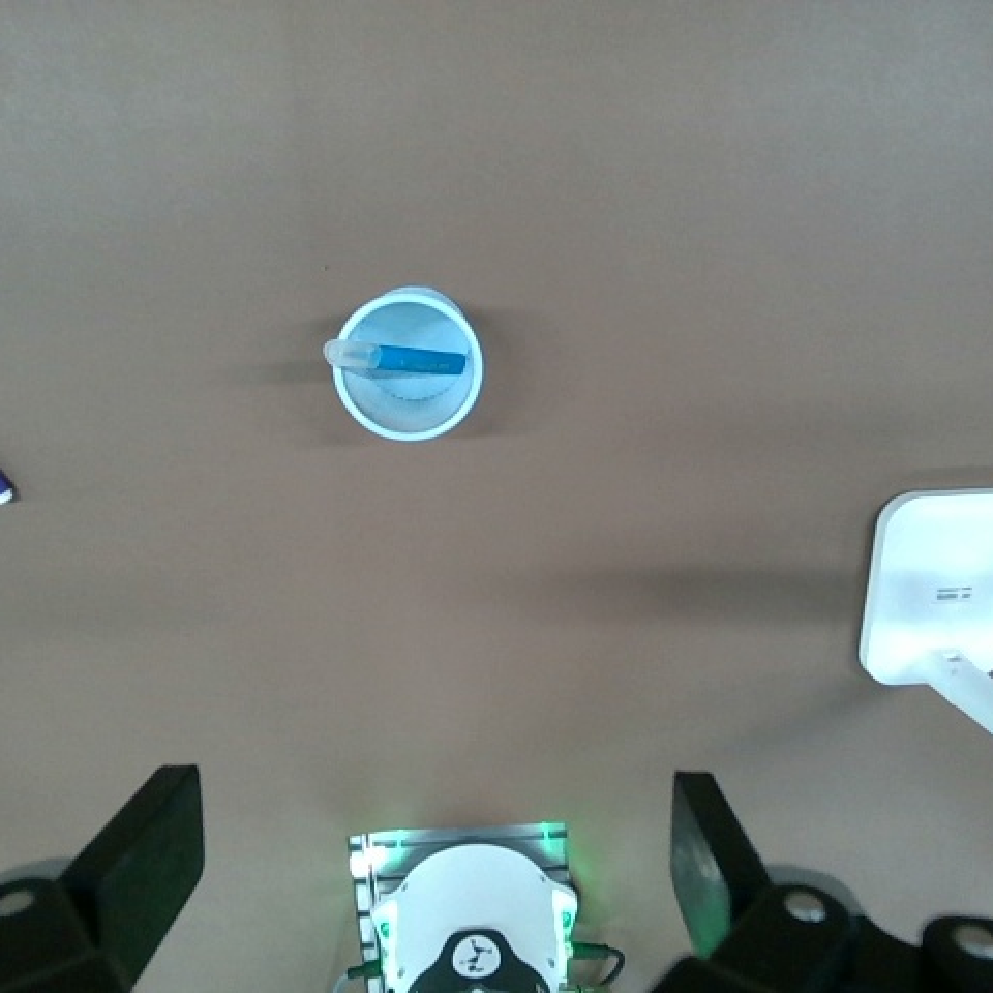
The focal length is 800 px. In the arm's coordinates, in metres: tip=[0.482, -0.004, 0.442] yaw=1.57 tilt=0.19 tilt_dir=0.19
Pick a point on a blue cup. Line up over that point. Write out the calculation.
Blue cup: at (412, 408)
Spot straight below the gripper: (452, 426)
Error right in the image ≈ -0.028 m
Error up in the image ≈ 0.001 m
Image right, in the arm's axes = (cos(yaw), sin(yaw)) = (cos(1.57), sin(1.57)) = (0.001, 1.000)
Image up, in the arm's axes = (-sin(yaw), cos(yaw)) = (-1.000, 0.001)
Move = error right × image right + error up × image up = -0.028 × (0.001, 1.000) + 0.001 × (-1.000, 0.001) = (-0.001, -0.028) m
New position = tip + move = (0.482, -0.004) + (-0.001, -0.028) = (0.481, -0.032) m
Distance to move = √((-0.001)² + (-0.028)²) = 0.028 m
Lined up already (within 0.02 m)? 0.028 ≥ 0.02, so no
